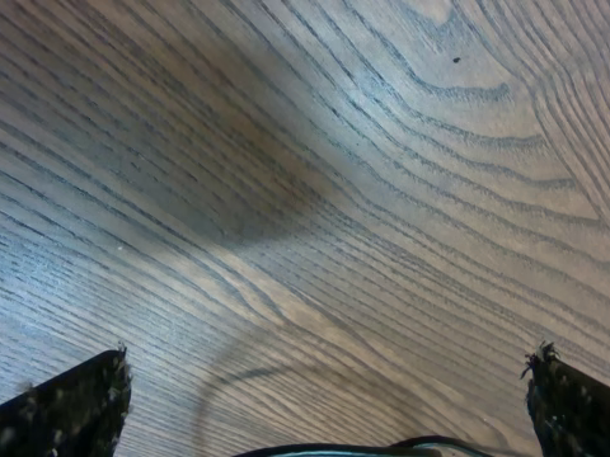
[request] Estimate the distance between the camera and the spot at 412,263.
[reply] 18.6 cm
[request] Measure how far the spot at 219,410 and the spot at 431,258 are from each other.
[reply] 12.7 cm
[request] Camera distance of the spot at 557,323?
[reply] 22.2 cm
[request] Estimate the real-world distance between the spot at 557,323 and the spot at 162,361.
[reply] 20.8 cm
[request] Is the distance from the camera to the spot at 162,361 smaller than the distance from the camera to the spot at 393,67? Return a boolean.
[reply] false
